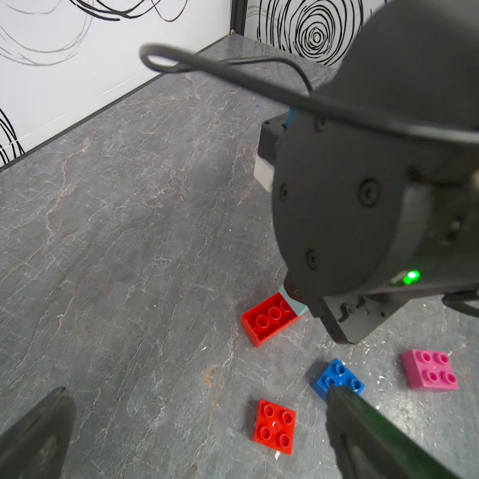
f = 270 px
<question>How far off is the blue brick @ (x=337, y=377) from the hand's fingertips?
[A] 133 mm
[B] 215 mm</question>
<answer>B</answer>
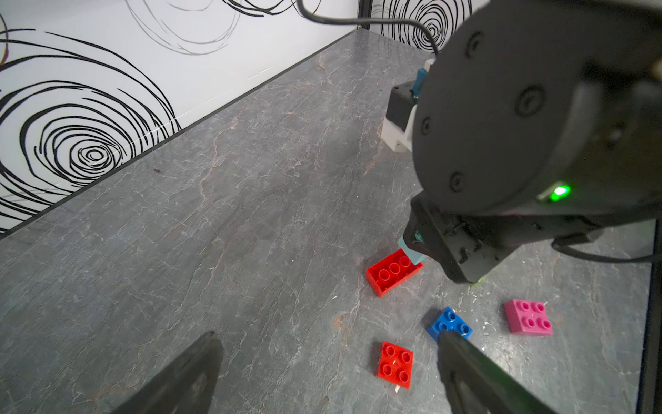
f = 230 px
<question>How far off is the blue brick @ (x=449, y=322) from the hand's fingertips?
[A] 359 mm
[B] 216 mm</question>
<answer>B</answer>
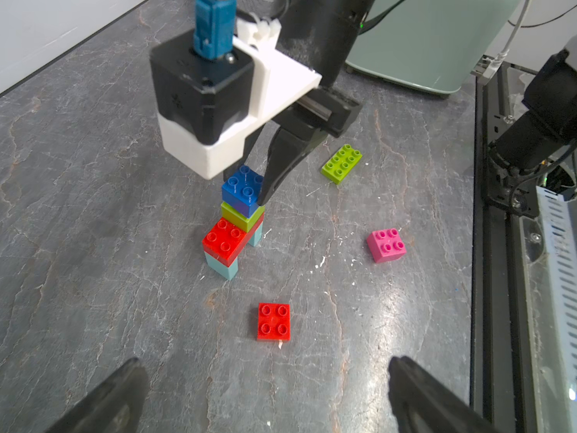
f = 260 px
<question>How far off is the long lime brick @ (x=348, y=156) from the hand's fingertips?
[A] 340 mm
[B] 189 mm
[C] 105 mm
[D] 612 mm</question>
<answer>A</answer>
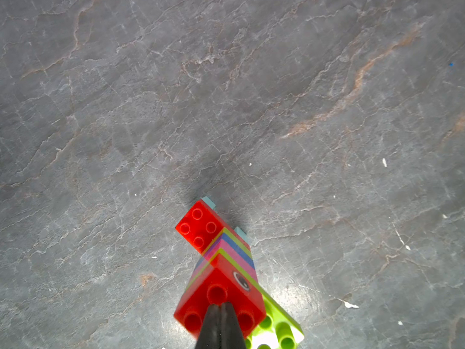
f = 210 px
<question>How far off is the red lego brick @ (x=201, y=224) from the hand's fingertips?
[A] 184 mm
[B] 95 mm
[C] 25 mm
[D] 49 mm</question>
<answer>B</answer>
